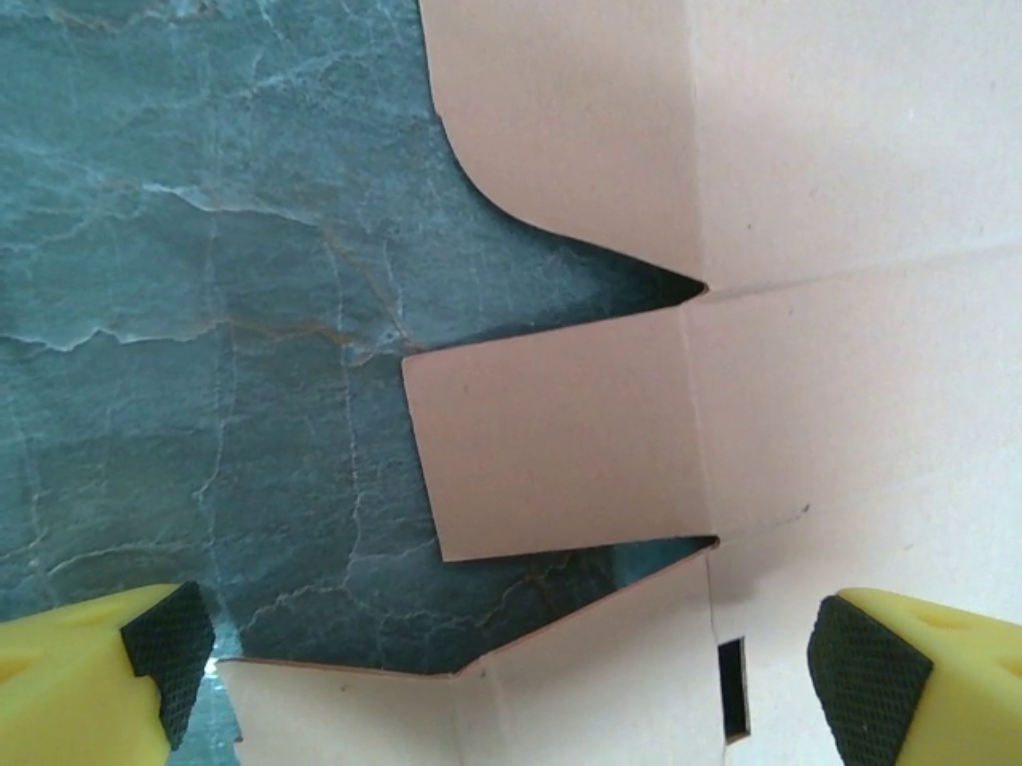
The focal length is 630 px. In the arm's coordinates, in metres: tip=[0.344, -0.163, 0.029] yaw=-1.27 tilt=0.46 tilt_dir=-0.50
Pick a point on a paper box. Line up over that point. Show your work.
Paper box: pixel (815, 158)
Going straight down, the gripper lands at: (477, 568)
Error right in the picture ≈ 0.060 m
Error up in the picture ≈ 0.071 m
Picture right, in the arm's axes = (cos(yaw), sin(yaw)) = (cos(-1.27), sin(-1.27)) = (0.296, -0.955)
Picture up, in the arm's axes = (-sin(yaw), cos(yaw)) = (0.955, 0.296)
Move = error right × picture right + error up × picture up = 0.060 × (0.296, -0.955) + 0.071 × (0.955, 0.296) = (0.086, -0.036) m
Goal = tip + move = (0.344, -0.163) + (0.086, -0.036) = (0.430, -0.199) m
Length of the move = √(0.086² + (-0.036)²) = 0.093 m
Already lined up (within 0.02 m)? 0.093 ≥ 0.02, so no
